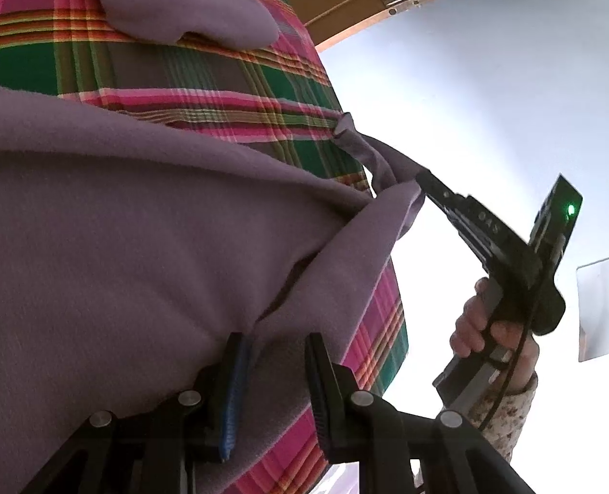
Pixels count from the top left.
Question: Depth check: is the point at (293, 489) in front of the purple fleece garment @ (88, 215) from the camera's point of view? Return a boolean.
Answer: false

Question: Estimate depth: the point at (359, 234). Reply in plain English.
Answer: From the viewpoint of this photo, the point at (359, 234) is 18.9cm away.

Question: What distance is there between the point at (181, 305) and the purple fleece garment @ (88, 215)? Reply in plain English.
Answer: The vector from the point at (181, 305) to the purple fleece garment @ (88, 215) has a length of 5.2cm.

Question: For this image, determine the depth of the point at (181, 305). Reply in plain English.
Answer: The photo places the point at (181, 305) at a depth of 11.1cm.

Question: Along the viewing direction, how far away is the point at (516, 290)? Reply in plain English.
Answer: The camera sees the point at (516, 290) at a depth of 19.5cm.

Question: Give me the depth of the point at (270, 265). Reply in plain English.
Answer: The distance from the camera to the point at (270, 265) is 15.9cm.

